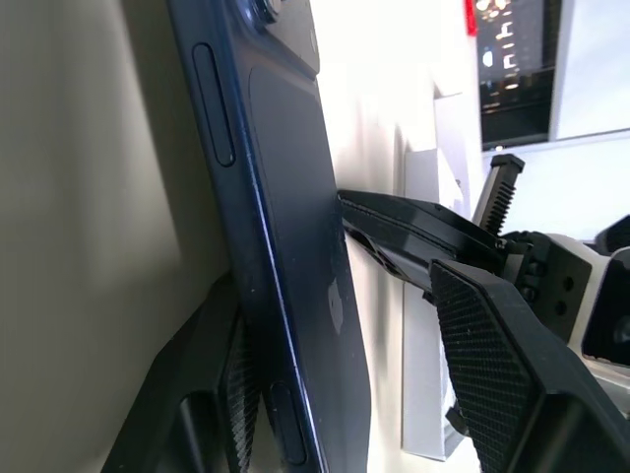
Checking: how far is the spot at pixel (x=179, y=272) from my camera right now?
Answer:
7.3 centimeters
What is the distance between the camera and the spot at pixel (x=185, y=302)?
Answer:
7.4 centimeters
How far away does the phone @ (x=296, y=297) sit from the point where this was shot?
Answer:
7.6 centimeters
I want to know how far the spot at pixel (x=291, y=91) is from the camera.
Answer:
9.8 centimeters
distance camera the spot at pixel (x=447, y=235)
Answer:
14.4 centimeters
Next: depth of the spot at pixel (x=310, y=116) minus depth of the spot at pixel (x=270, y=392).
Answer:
3.8 centimeters
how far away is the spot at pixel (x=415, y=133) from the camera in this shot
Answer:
27.1 centimeters
